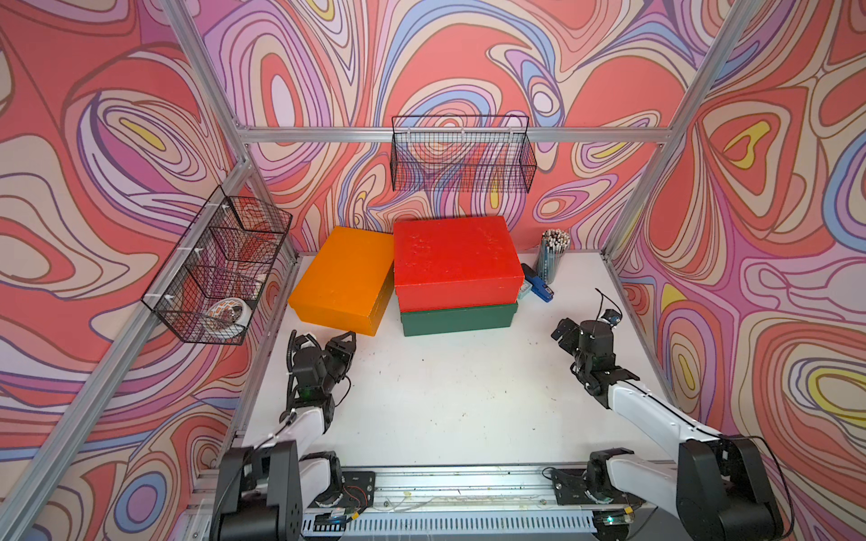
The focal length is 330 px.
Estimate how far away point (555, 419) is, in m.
0.86
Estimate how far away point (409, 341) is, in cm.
100.4
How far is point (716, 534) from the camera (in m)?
0.40
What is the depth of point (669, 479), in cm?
51.1
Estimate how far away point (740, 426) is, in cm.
72.5
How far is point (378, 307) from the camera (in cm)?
98.0
